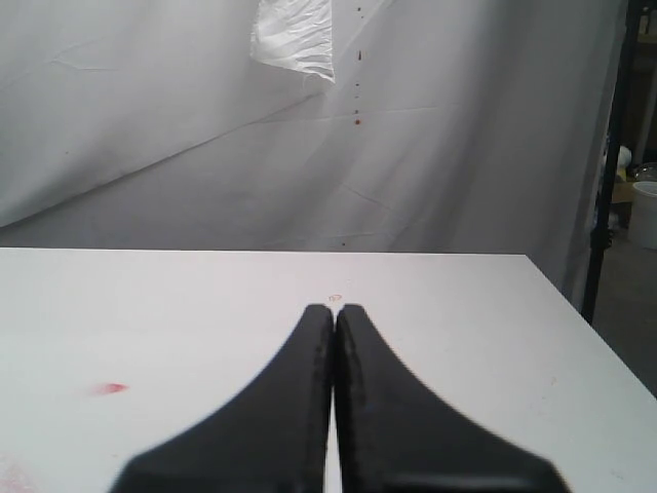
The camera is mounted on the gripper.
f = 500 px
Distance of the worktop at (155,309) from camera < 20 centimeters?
no

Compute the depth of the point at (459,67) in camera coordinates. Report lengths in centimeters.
Depth: 90.5 centimeters.

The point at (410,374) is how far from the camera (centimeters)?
Roughly 8.5 centimeters from the viewpoint.

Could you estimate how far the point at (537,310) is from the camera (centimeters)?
59.0 centimeters, roughly.

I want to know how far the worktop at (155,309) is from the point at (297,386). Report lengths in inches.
Approximately 20.8 inches.

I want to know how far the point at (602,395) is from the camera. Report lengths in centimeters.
Roughly 45.3 centimeters.

